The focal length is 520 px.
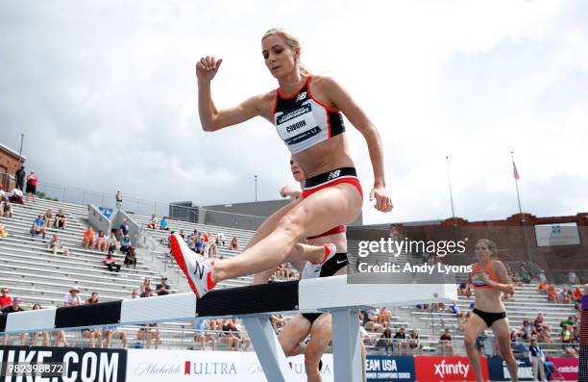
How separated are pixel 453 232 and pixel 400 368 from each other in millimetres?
20256

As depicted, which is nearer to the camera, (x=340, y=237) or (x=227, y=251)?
(x=340, y=237)

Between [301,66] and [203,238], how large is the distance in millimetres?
19538

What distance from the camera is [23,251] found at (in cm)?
1661

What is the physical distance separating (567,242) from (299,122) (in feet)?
163

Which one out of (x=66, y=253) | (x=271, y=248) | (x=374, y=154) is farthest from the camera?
(x=66, y=253)

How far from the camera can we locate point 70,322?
4.09 m

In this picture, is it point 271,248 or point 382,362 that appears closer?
point 271,248

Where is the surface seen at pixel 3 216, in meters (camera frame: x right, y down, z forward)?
(-10.16, 0.91, 18.25)

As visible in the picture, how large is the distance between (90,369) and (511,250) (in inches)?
1712

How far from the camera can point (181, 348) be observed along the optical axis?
10.9 m

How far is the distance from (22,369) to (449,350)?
496 inches

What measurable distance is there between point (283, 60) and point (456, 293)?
5.51 ft

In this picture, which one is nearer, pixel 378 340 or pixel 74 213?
pixel 378 340

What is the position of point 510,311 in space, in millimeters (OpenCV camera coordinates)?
(9766, 5414, 23531)

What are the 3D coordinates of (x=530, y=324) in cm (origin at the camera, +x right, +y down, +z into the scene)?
(915, 516, 2017)

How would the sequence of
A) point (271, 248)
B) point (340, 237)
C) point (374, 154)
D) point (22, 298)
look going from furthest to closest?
point (22, 298)
point (340, 237)
point (374, 154)
point (271, 248)

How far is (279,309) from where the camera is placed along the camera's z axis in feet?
9.18

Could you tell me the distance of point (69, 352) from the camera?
7094 mm

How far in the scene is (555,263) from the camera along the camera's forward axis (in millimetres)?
44031

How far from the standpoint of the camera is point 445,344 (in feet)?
52.2

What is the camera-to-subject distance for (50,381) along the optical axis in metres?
6.80

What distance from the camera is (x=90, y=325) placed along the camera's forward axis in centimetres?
396
